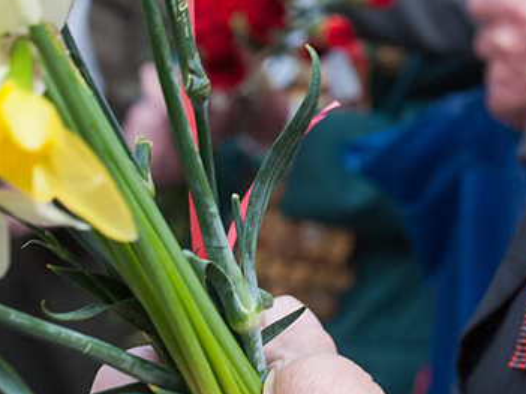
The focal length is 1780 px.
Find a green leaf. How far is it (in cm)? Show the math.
Pixel: (276, 171)
Edge pixels: (243, 273), (315, 51)
Size in the image = √((315 − 243)² + (273 − 51)²) = 233 px
Physical size ≈ 6.6 cm
Distance = focal length × physical size / size in the image = 1780 × 6.6 / 233 = 50.4 cm
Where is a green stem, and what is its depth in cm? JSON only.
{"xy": [72, 342], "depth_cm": 46.2}
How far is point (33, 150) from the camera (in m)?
0.405
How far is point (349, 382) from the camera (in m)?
0.491
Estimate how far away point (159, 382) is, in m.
0.489
